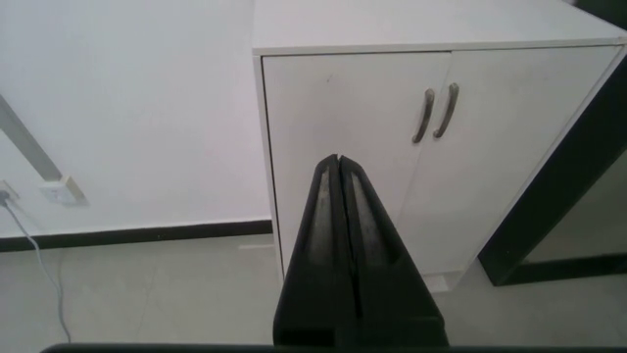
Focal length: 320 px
**Question:** Depth check: which is nearer the camera, the handles at (428,111) or the spot at pixel (251,203)?
**Answer:** the handles at (428,111)

**Question:** Looking at this photo, what's the depth of the spot at pixel (349,150), in mm?
**Answer:** roughly 501 mm

**Question:** Checking: how far is the spot at pixel (187,121) from my camera right now, in mm?
**Answer:** roughly 761 mm

**Question:** How distant is the spot at pixel (242,155) from the handles at (428,111), in mm?
**Answer:** roughly 532 mm

**Question:** 300 mm: is the spot at pixel (85,83) farther than that from the camera?
**Answer:** yes

